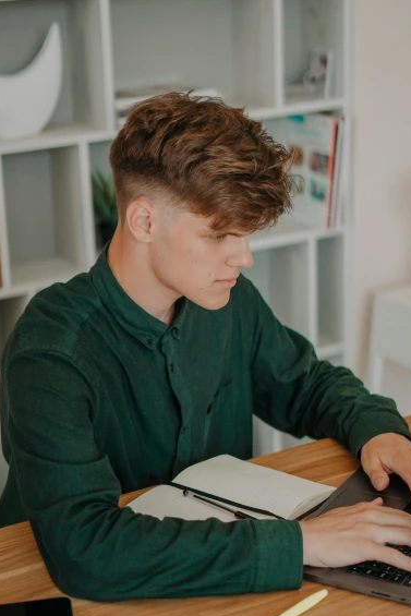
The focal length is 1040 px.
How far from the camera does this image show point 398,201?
10.4ft

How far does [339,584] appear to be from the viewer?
50.6 inches

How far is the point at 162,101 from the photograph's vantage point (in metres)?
1.57

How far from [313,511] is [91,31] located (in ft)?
5.16

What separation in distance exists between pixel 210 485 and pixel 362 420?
0.31 m

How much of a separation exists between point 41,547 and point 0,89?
1.46m

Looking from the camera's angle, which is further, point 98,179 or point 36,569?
point 98,179

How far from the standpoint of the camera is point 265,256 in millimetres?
3254

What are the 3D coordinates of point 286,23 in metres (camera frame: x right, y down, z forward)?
(0.24, -0.83, 3.07)

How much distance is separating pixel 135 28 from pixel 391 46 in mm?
741

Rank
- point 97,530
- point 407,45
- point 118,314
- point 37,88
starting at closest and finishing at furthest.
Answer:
point 97,530, point 118,314, point 37,88, point 407,45

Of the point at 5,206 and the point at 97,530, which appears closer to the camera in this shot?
the point at 97,530

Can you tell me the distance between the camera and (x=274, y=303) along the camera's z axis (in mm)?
3243

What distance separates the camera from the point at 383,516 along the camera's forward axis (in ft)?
4.42

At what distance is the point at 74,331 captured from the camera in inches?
60.6

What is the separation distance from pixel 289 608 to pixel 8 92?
1.66 metres

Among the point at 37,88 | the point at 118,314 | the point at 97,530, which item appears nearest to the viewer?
the point at 97,530

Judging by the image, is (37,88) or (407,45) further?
(407,45)

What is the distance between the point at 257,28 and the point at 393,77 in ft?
1.46

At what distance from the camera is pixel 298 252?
10.1ft

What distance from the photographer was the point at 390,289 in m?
3.20

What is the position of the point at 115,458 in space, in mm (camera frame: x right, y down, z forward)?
(-142, 236, 1633)

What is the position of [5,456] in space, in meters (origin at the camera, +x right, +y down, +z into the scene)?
(-0.32, 0.24, 1.66)
